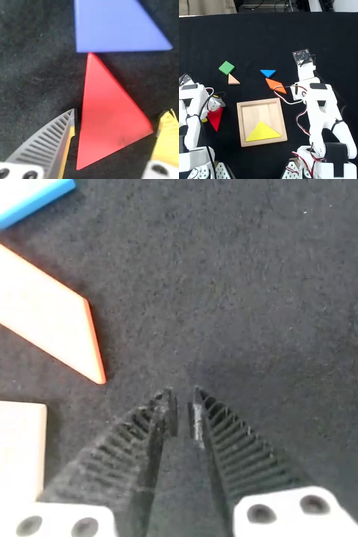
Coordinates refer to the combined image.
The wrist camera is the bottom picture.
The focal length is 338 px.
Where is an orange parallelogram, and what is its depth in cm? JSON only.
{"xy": [38, 306], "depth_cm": 13.5}
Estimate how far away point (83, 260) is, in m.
0.14
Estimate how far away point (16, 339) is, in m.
0.14
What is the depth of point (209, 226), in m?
0.14
